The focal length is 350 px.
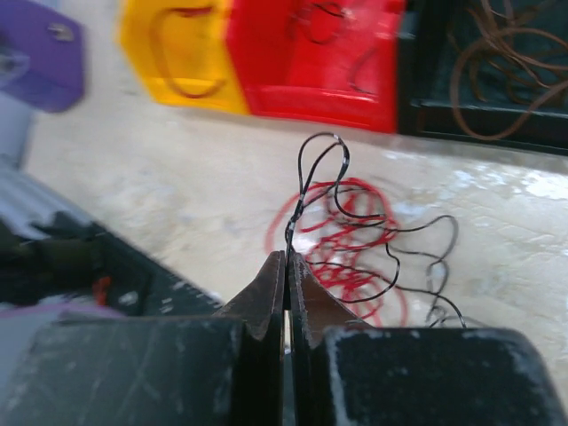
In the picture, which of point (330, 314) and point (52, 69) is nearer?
point (330, 314)

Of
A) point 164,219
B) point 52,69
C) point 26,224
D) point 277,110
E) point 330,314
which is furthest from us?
point 26,224

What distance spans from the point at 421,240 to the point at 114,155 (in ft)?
1.183

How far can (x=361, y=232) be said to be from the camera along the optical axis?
0.267m

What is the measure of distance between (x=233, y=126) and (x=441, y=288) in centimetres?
22.7

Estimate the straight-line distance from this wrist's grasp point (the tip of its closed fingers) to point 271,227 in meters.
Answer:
0.158

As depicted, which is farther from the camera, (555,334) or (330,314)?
(555,334)

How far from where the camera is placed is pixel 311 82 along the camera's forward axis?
0.288 meters

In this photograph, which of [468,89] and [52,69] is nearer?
[468,89]

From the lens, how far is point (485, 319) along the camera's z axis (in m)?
0.225

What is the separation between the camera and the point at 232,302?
0.303 ft

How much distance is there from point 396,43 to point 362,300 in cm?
17.4

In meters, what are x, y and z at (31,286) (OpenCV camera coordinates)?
(-0.250, 0.065, 0.332)

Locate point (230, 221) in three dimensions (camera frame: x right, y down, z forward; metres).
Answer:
(-0.057, 0.003, 0.328)

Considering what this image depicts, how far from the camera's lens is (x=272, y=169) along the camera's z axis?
308mm

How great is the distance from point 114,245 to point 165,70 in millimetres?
208

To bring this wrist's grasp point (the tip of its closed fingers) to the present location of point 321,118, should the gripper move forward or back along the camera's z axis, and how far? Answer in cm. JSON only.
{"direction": "forward", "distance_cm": 10.1}

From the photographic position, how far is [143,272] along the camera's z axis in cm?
37.4

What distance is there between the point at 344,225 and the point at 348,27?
0.157 meters

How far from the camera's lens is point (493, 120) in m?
0.189

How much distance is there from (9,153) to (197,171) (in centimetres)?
41.3

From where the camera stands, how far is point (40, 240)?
36.0cm

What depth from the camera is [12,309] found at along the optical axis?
0.334 metres

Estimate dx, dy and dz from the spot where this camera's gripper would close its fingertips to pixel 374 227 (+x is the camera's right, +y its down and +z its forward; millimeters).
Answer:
(64, -11, 113)

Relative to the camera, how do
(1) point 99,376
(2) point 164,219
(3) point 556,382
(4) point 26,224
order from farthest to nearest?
(4) point 26,224, (2) point 164,219, (3) point 556,382, (1) point 99,376

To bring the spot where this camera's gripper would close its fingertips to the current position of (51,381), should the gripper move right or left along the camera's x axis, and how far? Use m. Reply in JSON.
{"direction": "left", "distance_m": 0.019}

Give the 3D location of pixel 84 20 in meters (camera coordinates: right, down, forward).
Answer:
(-0.273, -0.261, 0.456)
